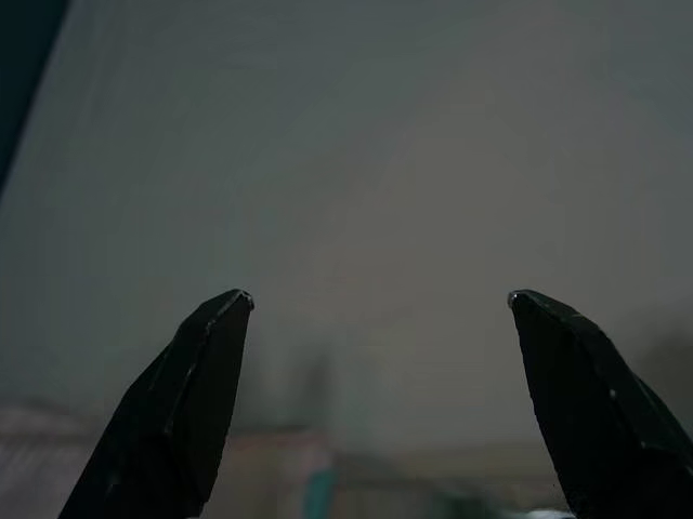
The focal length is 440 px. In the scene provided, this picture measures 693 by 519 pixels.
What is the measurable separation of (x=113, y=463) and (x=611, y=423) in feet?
0.247

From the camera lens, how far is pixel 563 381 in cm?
8.4

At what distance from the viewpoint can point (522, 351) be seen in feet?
0.348

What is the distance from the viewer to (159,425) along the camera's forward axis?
6.5 centimetres

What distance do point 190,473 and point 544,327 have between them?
0.073m

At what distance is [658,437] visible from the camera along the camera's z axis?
6.3 centimetres

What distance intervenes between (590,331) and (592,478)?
0.98 inches

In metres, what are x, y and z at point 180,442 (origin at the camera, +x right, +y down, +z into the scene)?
(-0.026, 0.029, 0.068)

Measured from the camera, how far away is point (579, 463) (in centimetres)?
7.8

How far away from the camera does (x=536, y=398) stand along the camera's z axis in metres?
0.097

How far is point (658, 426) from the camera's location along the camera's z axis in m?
0.065

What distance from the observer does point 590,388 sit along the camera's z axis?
0.075 meters

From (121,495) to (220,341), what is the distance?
0.032 metres

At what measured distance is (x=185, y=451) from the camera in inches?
2.73

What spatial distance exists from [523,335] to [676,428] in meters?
0.041

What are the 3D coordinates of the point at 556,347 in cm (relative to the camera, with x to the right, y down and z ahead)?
(4.1, 1.8, 8.7)

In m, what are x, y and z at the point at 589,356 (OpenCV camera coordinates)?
(0.042, 0.018, 0.076)

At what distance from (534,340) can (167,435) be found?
0.249 ft
